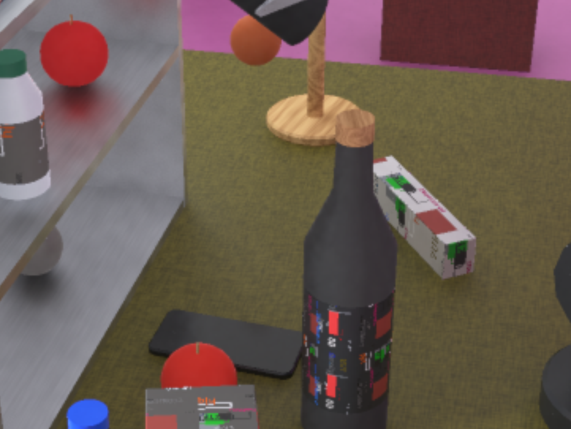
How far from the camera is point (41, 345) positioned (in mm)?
1197

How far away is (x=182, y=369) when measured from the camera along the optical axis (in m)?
1.099

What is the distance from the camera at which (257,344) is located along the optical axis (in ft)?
3.974

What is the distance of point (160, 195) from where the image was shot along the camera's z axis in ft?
4.712

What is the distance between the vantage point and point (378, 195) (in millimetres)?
1425

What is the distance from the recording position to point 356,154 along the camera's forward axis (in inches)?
38.41

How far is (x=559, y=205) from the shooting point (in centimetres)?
145.0

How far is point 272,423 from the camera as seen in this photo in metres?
1.128
